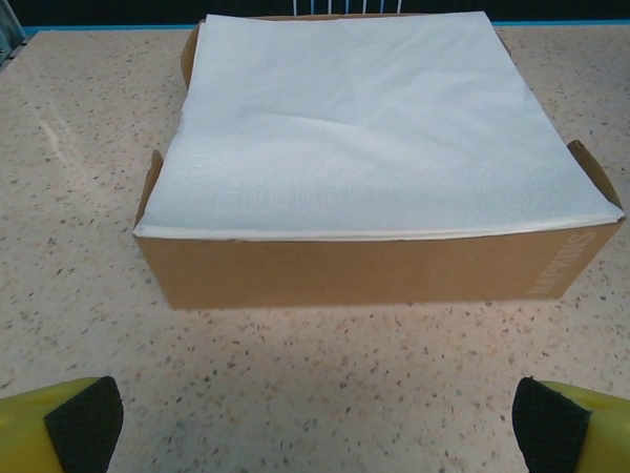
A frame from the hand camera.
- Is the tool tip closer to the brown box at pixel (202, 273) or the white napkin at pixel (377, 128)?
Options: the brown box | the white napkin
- the brown box
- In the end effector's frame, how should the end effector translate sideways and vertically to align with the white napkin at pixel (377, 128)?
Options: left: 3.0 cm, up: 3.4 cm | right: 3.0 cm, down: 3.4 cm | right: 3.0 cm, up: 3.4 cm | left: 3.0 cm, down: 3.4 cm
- right: 3.0 cm, up: 3.4 cm
